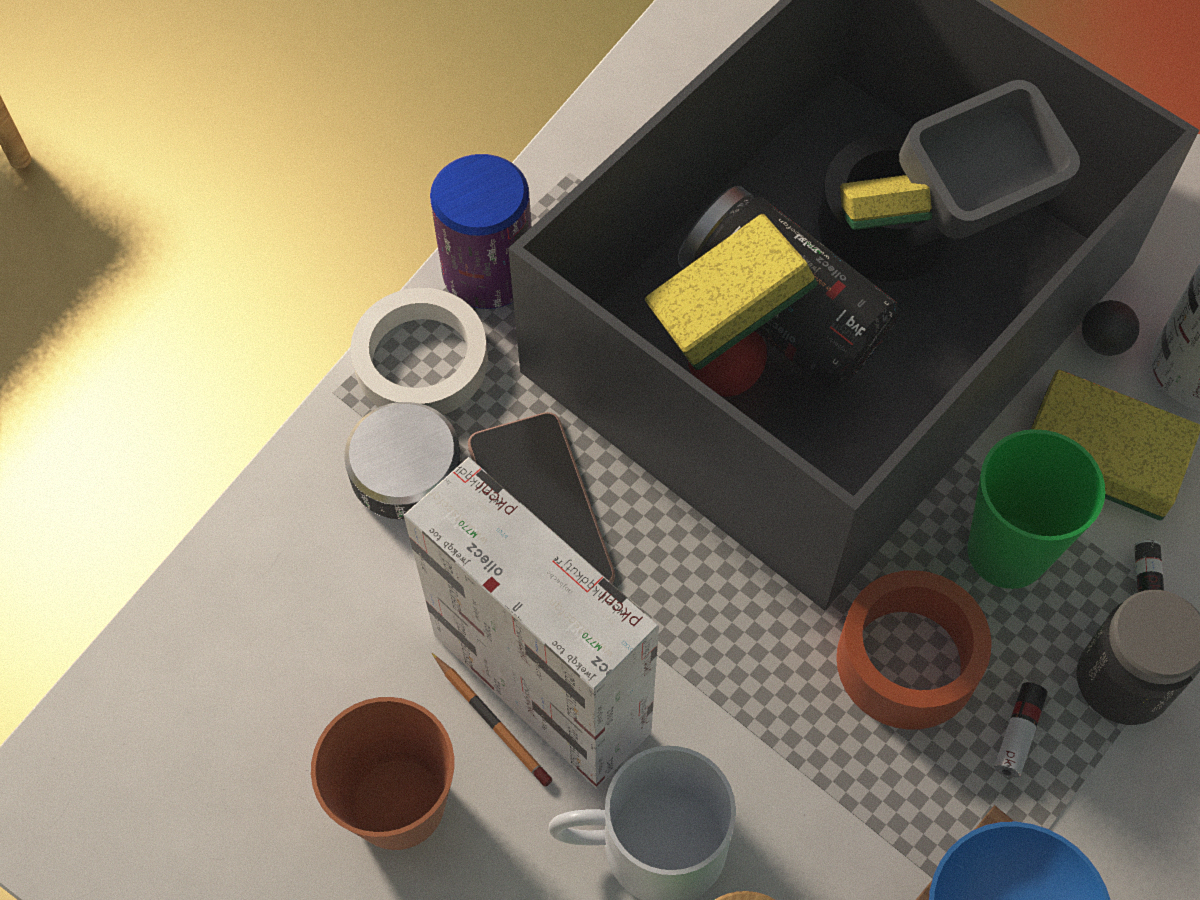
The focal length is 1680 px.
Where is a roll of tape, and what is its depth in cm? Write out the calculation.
Position in the image: (411, 310)
Edge pixels: (351, 342), (487, 356)
Size in pixels = √((487 − 351)² + (356 − 342)²) = 137 px
Real size ≈ 10.6 cm
Depth = focal length × real size ÷ size in pixels = 1680 × 10.6 ÷ 137 = 130.0 cm
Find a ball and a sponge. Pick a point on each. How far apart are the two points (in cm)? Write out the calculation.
Ball: at (1110, 328), depth ≈ 127.5 cm
Sponge: at (1122, 441), depth ≈ 124.1 cm
Offset across the image ≈ 8.6 cm
Depth offset = 127.5 − 124.1 = 3.4 cm
Distance = √(offset across the image² + depth offset²) = √(8.6² + 3.4²) = 9.2 cm
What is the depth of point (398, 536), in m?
1.241
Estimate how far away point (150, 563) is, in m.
1.909
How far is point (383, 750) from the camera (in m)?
1.144
